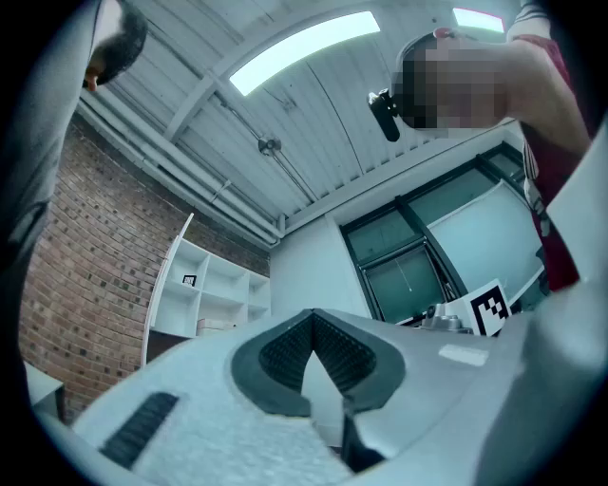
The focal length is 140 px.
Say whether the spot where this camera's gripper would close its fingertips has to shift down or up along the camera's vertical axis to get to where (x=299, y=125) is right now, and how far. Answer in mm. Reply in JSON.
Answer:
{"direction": "up", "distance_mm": 1230}

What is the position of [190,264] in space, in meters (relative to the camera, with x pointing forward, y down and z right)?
(1.037, 0.199, -1.003)

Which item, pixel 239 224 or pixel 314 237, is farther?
pixel 314 237

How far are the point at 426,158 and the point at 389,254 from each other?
134.8cm

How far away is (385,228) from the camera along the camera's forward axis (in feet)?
6.025

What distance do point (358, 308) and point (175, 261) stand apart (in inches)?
64.34

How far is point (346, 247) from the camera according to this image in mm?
1704

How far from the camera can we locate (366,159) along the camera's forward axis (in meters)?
1.580

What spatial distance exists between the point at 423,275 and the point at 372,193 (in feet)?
3.792

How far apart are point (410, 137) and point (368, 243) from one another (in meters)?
1.532

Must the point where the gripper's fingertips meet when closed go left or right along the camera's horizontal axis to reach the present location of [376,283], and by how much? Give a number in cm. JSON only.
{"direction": "right", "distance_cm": 82.7}

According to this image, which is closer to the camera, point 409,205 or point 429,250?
point 429,250

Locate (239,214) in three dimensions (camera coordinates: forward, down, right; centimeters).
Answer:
(154.4, -30.6, -76.2)

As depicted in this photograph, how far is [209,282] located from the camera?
3.732 feet

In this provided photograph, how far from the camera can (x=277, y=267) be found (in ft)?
6.493

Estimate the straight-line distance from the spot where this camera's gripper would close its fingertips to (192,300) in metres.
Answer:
1.193

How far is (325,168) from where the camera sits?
1643 mm

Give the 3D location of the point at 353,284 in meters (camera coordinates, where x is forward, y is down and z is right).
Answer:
(1.323, 0.417, 0.463)

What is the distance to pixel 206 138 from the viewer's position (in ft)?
3.677

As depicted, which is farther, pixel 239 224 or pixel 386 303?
pixel 239 224

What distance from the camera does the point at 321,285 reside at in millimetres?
1509

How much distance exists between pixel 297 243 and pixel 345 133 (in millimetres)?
1491

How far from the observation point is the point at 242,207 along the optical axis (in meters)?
1.445

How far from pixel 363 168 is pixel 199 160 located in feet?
6.524

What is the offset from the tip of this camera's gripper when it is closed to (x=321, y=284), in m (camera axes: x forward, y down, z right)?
(1.405, 0.414, 0.159)
